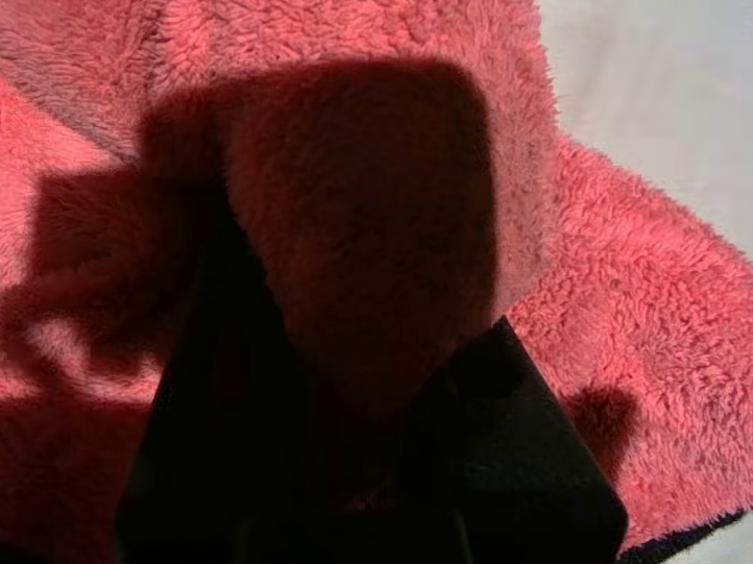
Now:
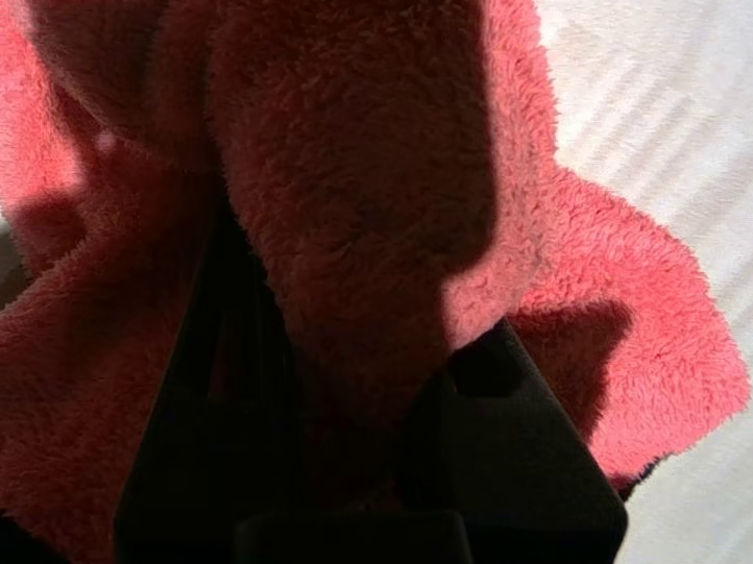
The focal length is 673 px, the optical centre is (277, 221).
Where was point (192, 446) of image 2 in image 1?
on the gripper
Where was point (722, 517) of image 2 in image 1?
out of view
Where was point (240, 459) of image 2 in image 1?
on the gripper
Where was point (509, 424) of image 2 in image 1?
on the gripper
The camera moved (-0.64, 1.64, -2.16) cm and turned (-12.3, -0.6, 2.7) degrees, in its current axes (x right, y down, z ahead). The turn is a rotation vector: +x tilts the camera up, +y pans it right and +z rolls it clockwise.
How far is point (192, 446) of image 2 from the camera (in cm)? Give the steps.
In image 1: it moves with the camera, so can't triangulate
Depth ≈ 7.6 cm
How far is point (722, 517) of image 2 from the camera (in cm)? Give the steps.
In image 1: out of view, so can't triangulate
Depth ≈ 17.6 cm
